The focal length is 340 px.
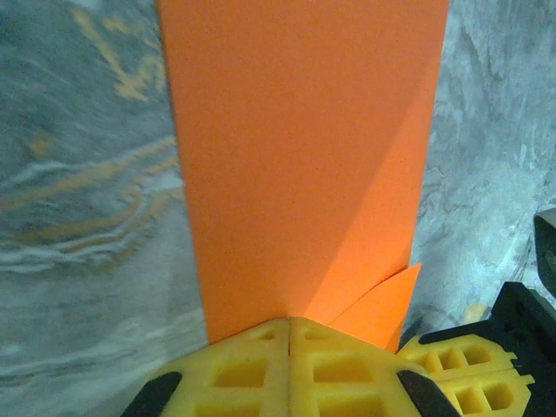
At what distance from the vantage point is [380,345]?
0.150 meters

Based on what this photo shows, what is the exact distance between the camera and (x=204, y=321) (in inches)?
2.84

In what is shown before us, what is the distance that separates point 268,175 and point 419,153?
0.081 metres

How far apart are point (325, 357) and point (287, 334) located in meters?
0.012

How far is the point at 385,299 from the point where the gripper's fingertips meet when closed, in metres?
0.065

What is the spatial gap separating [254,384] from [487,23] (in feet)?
0.578

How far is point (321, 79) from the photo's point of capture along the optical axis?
79 millimetres

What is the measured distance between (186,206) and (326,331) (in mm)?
44

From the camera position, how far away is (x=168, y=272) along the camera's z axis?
0.063 meters

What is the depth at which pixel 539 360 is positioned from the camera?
14.4 cm

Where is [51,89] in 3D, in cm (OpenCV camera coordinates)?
(-2.9, -1.5, 4.3)

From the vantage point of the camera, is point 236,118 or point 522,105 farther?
point 522,105

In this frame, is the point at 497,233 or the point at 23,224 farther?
the point at 497,233

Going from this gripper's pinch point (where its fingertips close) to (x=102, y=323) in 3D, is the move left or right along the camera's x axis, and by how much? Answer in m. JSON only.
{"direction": "left", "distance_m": 0.031}

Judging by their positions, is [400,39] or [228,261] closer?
[228,261]

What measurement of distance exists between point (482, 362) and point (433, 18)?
14.5 cm

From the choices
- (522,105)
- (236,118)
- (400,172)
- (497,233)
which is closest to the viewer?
(236,118)

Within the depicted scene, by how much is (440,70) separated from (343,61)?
66 mm

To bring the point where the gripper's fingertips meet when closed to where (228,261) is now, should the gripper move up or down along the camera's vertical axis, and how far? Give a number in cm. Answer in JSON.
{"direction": "up", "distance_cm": 2.4}

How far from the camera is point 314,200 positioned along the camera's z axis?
0.088 metres

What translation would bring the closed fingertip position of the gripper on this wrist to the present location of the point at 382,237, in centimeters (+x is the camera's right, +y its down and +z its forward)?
(3.5, -2.5, 3.2)

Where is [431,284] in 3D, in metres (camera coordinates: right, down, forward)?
(0.084, 0.043, 0.192)

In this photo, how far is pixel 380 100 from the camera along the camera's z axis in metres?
0.099

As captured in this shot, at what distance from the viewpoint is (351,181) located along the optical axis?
0.099 metres

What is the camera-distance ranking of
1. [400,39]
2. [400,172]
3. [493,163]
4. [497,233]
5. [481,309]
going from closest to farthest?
[400,39] < [400,172] < [493,163] < [497,233] < [481,309]

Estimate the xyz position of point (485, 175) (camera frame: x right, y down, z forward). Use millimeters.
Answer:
(131, -21, 219)

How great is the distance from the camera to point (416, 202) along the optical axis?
142 millimetres
